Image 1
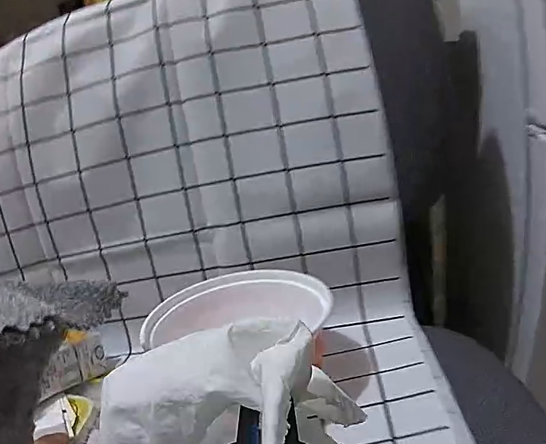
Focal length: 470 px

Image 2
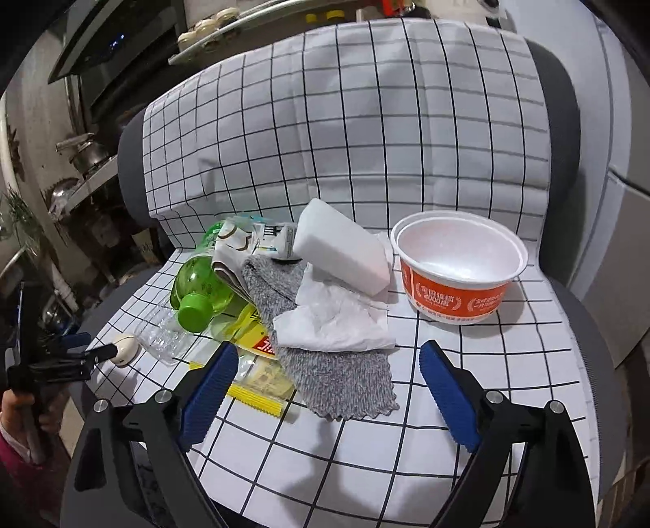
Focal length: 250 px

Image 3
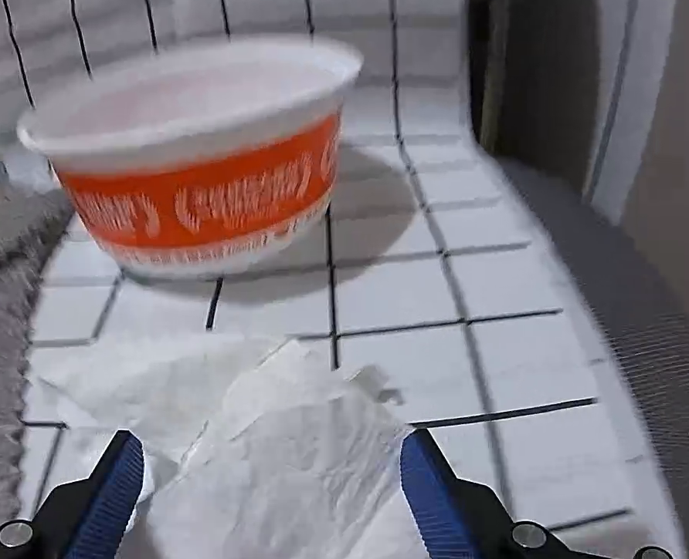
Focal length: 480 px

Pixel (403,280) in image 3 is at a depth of 18.7 centimetres.
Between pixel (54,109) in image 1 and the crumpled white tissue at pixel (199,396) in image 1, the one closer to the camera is the crumpled white tissue at pixel (199,396) in image 1.
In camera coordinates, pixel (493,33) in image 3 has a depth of 38.5 centimetres.
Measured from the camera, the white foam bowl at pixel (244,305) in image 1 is 40.2 centimetres away.
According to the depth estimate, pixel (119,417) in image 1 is 11.1 centimetres from the camera.
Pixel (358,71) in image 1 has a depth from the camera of 39.1 centimetres.
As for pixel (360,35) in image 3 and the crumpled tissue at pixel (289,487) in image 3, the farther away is pixel (360,35) in image 3.
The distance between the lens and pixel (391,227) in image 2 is 33.8 centimetres.
